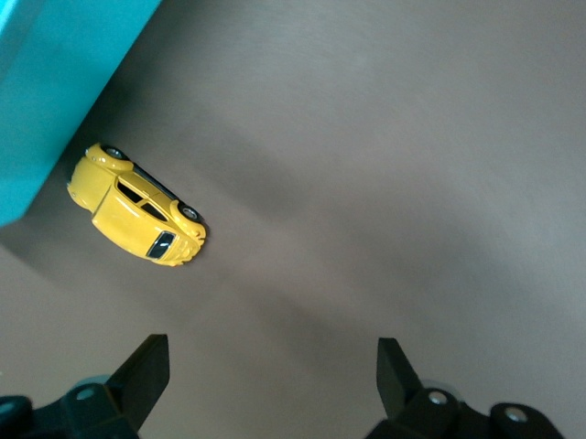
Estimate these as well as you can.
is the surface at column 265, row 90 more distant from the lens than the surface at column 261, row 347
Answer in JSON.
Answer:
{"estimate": false}
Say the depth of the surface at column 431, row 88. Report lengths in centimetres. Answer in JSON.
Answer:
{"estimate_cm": 22.1}
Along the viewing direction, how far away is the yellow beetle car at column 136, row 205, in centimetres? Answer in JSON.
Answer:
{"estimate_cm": 24.1}
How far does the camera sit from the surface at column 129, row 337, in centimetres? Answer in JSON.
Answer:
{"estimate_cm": 31.0}
